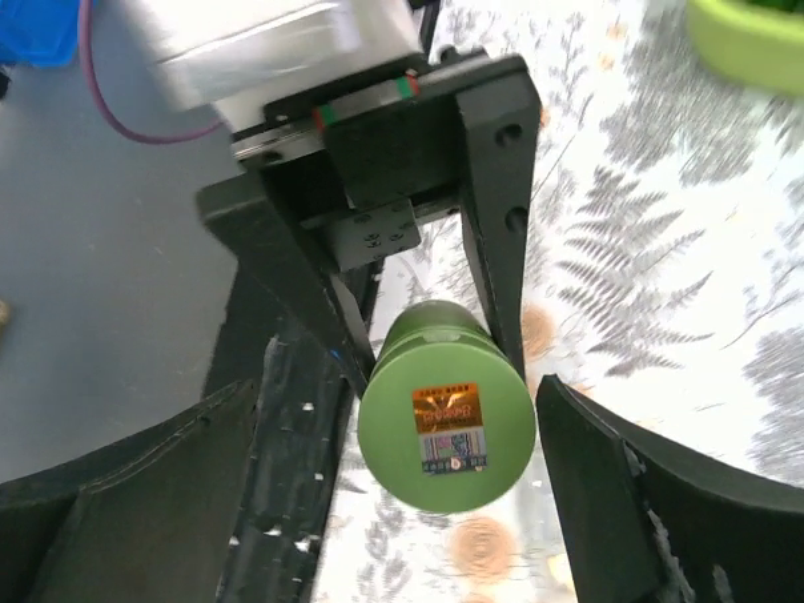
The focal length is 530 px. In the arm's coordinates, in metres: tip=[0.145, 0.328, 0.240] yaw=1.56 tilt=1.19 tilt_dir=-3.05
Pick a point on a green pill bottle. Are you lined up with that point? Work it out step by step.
Green pill bottle: pixel (447, 413)
Where the gripper would land if it went straight down: (397, 392)
Error right in the picture ≈ 0.014 m
Error up in the picture ≈ -0.006 m
Picture right, in the arm's axes = (cos(yaw), sin(yaw)) = (cos(1.56), sin(1.56)) = (0.011, 1.000)
Picture up, in the arm's axes = (-sin(yaw), cos(yaw)) = (-1.000, 0.011)
Move = error right × picture right + error up × picture up = 0.014 × (0.011, 1.000) + (-0.006) × (-1.000, 0.011) = (0.006, 0.014) m
New position = tip + move = (0.145, 0.328) + (0.006, 0.014) = (0.151, 0.342) m
Distance to move = √(0.006² + 0.014²) = 0.015 m
Lined up (within 0.02 m)? 0.015 < 0.02, so yes
